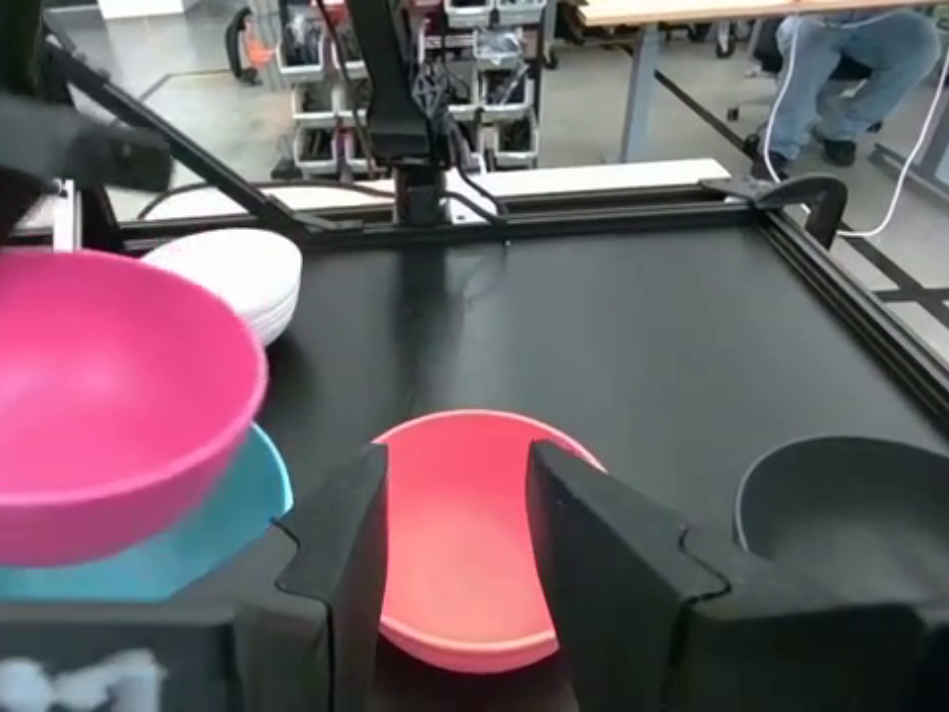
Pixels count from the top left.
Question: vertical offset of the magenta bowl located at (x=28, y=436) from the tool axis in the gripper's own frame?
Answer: down by 67 mm

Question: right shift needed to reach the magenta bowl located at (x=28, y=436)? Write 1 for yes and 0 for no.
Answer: 0

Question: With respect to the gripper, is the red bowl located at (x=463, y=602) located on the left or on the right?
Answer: right

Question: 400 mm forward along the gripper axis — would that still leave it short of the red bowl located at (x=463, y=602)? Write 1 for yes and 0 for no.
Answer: 0

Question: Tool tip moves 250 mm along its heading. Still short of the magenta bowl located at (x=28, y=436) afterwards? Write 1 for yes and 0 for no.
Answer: 0

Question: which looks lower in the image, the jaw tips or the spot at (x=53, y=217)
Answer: the jaw tips

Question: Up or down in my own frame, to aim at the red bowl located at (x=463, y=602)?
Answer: down

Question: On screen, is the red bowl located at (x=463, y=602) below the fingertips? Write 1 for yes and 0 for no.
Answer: 1

